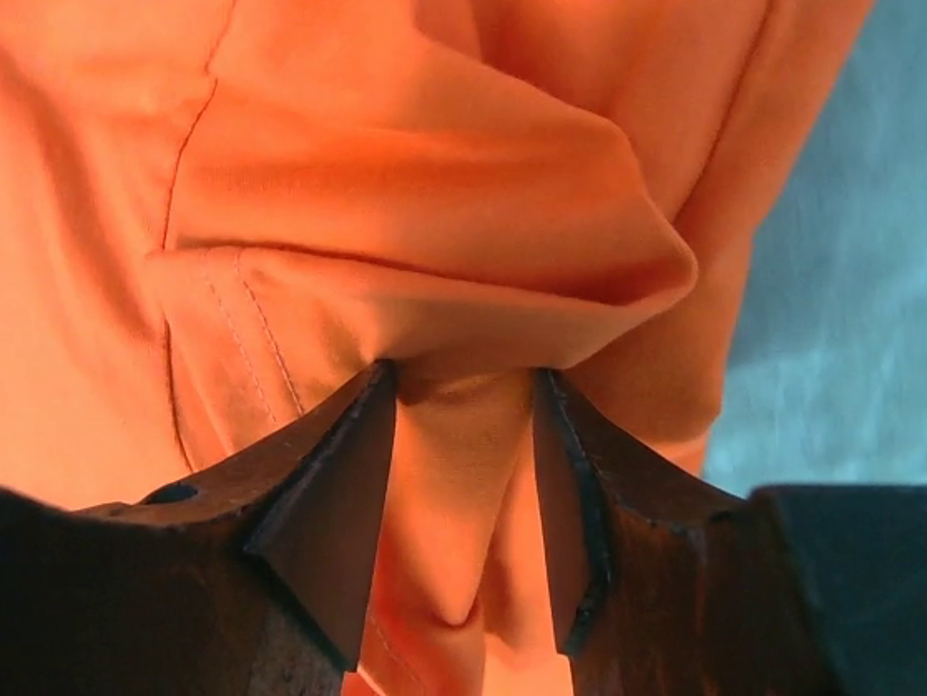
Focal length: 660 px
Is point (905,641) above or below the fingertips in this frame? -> below
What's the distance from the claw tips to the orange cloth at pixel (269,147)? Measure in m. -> 0.065 m
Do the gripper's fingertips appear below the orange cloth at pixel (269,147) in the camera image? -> yes
